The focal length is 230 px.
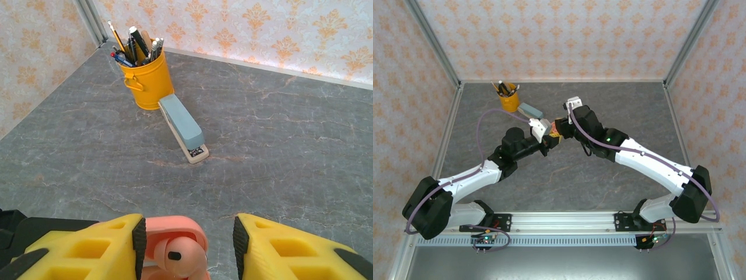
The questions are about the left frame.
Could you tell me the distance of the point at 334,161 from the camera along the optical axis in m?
0.38

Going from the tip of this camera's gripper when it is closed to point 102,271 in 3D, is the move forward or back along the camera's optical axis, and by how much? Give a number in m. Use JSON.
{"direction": "back", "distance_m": 0.039}

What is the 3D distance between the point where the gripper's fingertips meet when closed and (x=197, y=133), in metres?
0.28

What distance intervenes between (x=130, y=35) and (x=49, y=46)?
12.85 inches

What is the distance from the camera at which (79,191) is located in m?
0.41

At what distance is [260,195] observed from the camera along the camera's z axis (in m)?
0.36

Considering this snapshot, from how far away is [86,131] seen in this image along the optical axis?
0.49 meters

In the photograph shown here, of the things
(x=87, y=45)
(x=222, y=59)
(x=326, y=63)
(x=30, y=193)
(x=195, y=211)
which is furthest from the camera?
(x=87, y=45)

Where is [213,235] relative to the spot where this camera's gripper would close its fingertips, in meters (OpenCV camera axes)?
(0.036, 0.109, 0.243)

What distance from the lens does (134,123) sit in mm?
489

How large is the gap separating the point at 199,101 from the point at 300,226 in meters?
0.30

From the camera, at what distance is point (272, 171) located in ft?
1.25

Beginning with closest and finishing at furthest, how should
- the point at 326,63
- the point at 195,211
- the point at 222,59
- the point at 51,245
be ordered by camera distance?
the point at 51,245 < the point at 195,211 < the point at 326,63 < the point at 222,59

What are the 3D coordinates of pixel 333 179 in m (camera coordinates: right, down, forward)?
(0.229, 0.066, 0.358)

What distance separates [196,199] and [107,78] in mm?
407

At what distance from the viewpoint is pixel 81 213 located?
385mm

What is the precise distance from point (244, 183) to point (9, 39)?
2.062ft

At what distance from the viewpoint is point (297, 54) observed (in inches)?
19.83

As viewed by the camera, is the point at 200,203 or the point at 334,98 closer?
the point at 200,203

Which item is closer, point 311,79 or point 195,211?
point 195,211

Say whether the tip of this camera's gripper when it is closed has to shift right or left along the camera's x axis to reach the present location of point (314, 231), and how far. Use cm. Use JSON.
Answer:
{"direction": "right", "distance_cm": 17.8}

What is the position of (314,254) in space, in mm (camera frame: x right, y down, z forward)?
(34, 31, 61)

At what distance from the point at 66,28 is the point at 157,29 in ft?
0.88

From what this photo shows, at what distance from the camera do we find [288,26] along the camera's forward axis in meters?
0.47

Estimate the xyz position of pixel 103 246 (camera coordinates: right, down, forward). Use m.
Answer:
(-0.027, 0.034, 0.070)

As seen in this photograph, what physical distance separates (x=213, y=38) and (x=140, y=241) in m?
0.57
